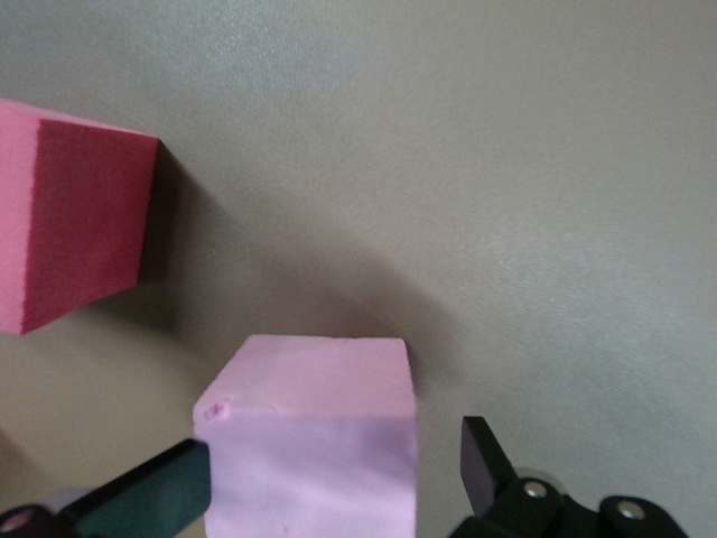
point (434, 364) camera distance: 17.8 cm
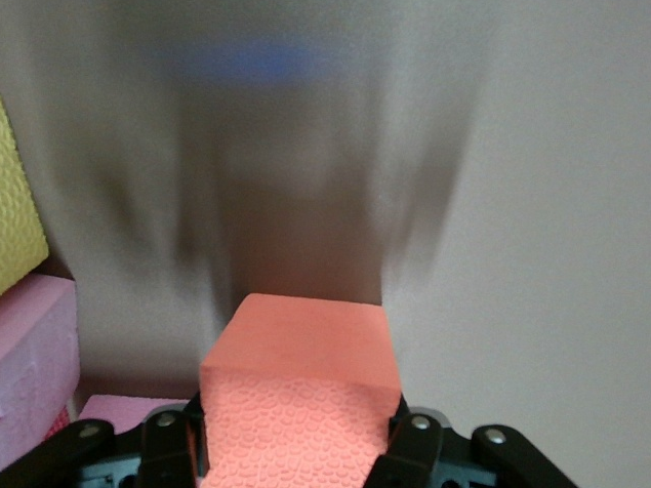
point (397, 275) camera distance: 16.6 cm
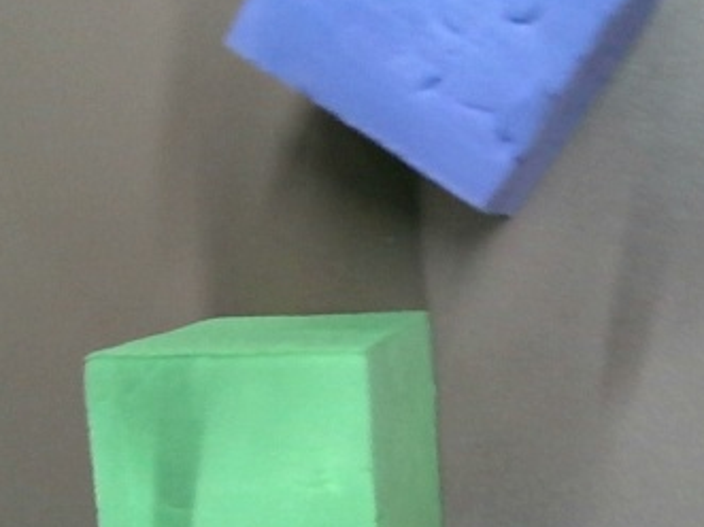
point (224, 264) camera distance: 22.6 cm
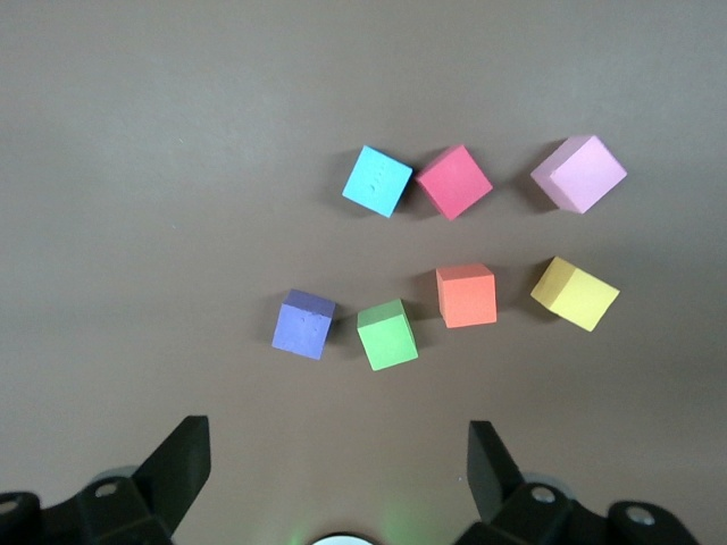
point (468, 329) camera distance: 59.8 cm
